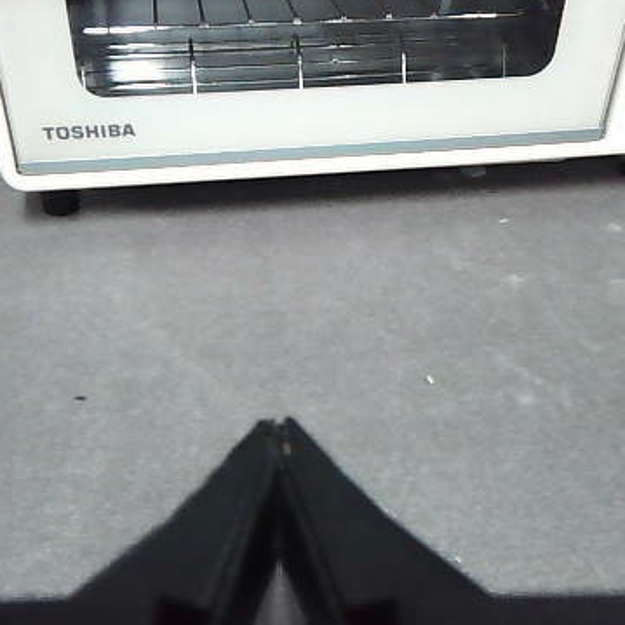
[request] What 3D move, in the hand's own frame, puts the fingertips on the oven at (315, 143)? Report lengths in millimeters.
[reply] 19 to the right, 0 up, 281 forward
